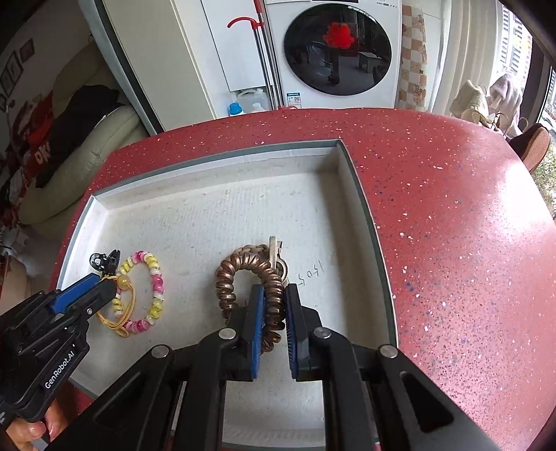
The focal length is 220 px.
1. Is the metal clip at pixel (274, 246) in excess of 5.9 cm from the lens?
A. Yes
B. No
A
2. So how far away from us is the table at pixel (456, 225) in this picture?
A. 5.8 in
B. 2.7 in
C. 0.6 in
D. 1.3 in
A
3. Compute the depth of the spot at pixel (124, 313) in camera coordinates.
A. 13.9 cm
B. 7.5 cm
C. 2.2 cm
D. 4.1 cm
A
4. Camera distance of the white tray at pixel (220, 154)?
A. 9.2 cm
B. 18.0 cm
B
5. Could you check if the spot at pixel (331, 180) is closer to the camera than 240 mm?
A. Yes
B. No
A
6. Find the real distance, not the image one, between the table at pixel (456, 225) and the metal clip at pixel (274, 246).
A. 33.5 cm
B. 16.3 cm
B
